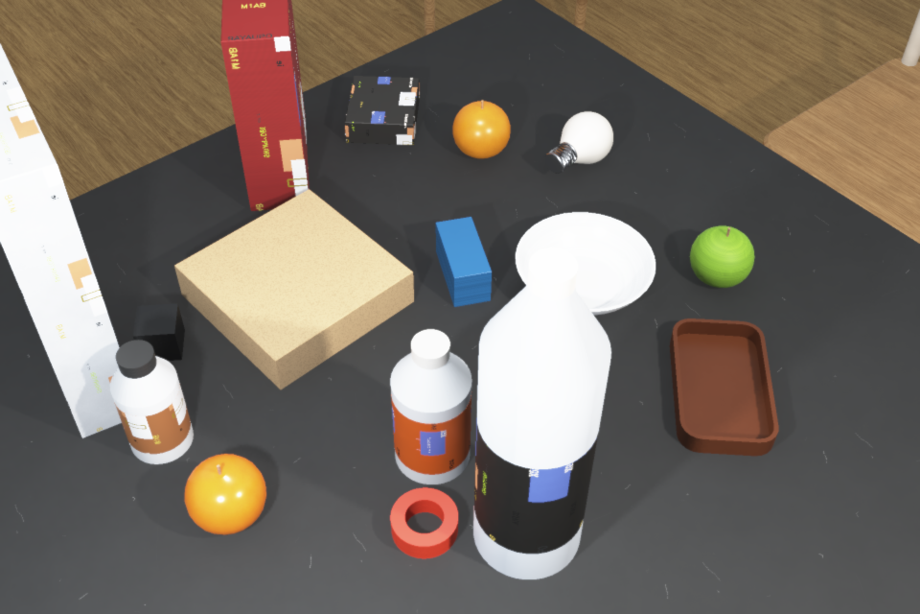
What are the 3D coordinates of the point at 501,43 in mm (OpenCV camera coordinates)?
(52, -328, 1376)

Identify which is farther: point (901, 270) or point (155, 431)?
point (901, 270)

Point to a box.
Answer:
(266, 99)

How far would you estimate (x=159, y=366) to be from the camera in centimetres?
89.6

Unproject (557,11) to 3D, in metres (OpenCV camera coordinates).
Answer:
(0.263, -0.796, 2.977)

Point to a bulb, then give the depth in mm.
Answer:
(581, 142), 1179 mm

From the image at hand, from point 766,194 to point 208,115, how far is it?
1779mm

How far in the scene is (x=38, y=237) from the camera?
802mm

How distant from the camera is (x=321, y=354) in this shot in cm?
101.7

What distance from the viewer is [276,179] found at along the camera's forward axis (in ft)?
3.730

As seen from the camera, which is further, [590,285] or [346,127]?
[346,127]

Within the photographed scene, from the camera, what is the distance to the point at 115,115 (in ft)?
8.724

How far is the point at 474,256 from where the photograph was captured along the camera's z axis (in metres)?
1.064

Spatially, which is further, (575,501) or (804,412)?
(804,412)

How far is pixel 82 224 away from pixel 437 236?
374 millimetres

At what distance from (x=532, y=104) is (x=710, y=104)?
153.3 cm

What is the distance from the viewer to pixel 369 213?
1164mm

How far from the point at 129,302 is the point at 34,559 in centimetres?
28.2

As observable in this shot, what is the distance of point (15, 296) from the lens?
3.541 feet
